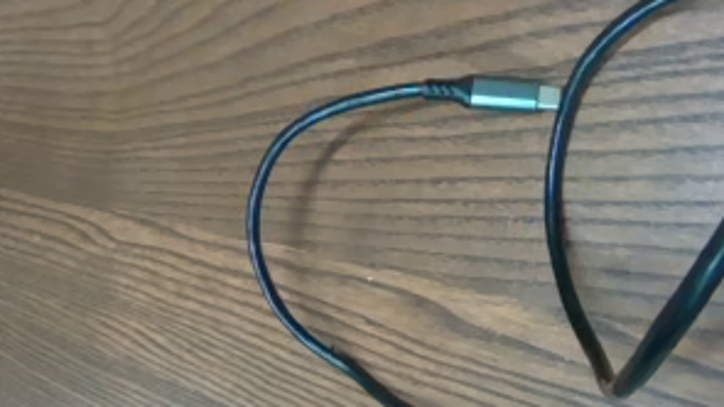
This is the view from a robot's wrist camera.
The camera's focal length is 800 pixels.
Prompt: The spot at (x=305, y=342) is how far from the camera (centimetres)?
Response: 31.1 centimetres

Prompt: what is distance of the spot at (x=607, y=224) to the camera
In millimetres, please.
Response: 248 millimetres

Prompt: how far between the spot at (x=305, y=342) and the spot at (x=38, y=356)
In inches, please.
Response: 8.0 inches

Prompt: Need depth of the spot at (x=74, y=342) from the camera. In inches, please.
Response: 16.3 inches

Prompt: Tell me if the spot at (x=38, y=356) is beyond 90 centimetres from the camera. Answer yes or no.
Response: no

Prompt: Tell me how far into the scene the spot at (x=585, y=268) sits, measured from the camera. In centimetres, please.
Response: 25.1 centimetres

